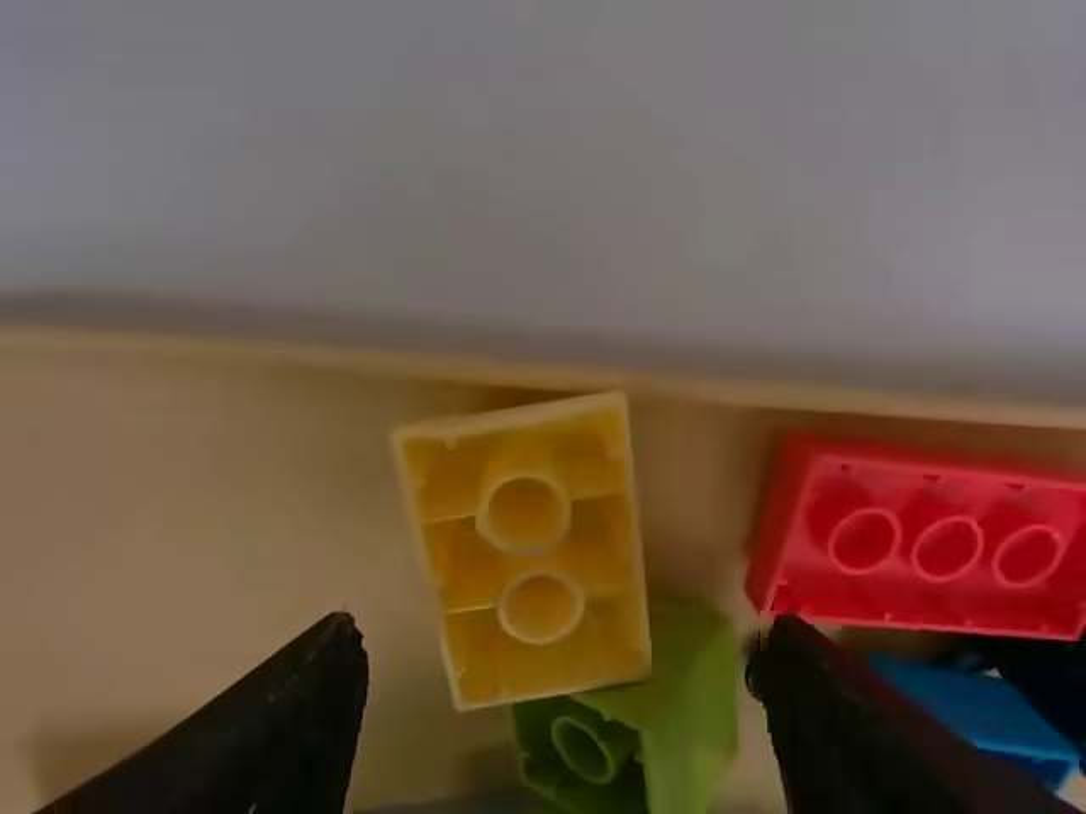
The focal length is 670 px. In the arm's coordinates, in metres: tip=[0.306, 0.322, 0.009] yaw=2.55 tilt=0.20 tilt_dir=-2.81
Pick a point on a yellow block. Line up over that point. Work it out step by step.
Yellow block: pixel (535, 551)
Spot straight below the gripper: (555, 626)
Gap right in the picture ≈ -0.003 m
Gap up in the picture ≈ 0.014 m
Picture right, in the arm's axes = (cos(yaw), sin(yaw)) = (cos(2.55), sin(2.55)) = (-0.830, 0.558)
Picture up, in the arm's axes = (-sin(yaw), cos(yaw)) = (-0.558, -0.830)
Move = gap right · picture right + gap up · picture up = -0.003 · (-0.830, 0.558) + 0.014 · (-0.558, -0.830) = (-0.005, -0.013) m
Target = tip + move = (0.306, 0.322) + (-0.005, -0.013) = (0.301, 0.309) m
Distance to move = √((-0.005)² + (-0.013)²) = 0.014 m
Already lined up (within 0.02 m)? 0.014 < 0.02, so yes
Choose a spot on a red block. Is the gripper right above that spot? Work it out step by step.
Red block: pixel (934, 535)
Spot straight below the gripper: (555, 626)
Gap right in the picture ≈ 0.069 m
Gap up in the picture ≈ 0.005 m
Picture right, in the arm's axes = (cos(yaw), sin(yaw)) = (cos(2.55), sin(2.55)) = (-0.830, 0.558)
Picture up, in the arm's axes = (-sin(yaw), cos(yaw)) = (-0.558, -0.830)
Move = gap right · picture right + gap up · picture up = 0.069 · (-0.830, 0.558) + 0.005 · (-0.558, -0.830) = (-0.060, 0.034) m
Target = tip + move = (0.306, 0.322) + (-0.060, 0.034) = (0.246, 0.356) m
Distance to move = √((-0.060)² + 0.034²) = 0.069 m
Lined up (within 0.02 m)? 0.069 ≥ 0.02, so no
